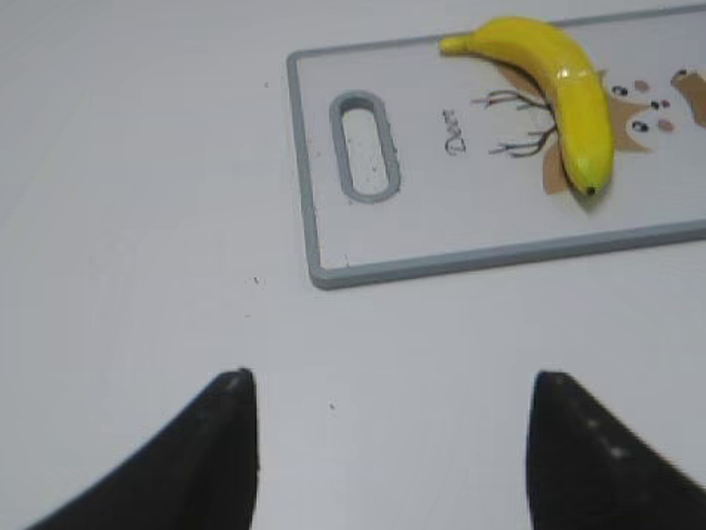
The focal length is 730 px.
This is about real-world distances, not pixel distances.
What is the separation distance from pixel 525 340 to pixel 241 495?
32.7 cm

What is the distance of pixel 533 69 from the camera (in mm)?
523

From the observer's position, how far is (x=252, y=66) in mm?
569

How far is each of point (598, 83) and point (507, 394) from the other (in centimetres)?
22.9

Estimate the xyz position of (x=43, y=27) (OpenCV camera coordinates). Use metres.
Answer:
(-0.255, -0.196, 0.608)

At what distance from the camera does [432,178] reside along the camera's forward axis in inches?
19.19

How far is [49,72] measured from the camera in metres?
0.574

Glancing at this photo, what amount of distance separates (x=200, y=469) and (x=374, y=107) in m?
0.465

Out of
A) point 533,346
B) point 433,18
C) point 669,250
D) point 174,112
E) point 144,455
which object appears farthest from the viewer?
point 433,18

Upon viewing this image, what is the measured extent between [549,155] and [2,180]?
375mm

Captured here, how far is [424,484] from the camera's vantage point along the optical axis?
0.372 metres

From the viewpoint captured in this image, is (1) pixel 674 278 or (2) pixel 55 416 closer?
(2) pixel 55 416

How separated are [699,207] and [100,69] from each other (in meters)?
0.449

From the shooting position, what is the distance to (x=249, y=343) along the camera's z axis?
1.394ft

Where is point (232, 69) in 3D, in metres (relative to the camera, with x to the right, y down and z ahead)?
(-0.094, -0.153, 0.567)

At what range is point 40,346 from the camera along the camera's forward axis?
430mm

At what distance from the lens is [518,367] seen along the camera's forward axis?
0.407 meters

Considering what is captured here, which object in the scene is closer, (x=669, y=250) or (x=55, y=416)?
(x=55, y=416)

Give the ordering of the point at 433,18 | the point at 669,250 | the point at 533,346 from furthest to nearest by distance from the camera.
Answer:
the point at 433,18, the point at 669,250, the point at 533,346

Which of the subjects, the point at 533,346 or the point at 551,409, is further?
the point at 533,346

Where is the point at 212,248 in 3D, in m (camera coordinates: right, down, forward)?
(-0.089, -0.011, 0.466)

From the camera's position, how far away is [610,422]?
99mm

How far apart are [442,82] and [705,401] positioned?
0.288 metres
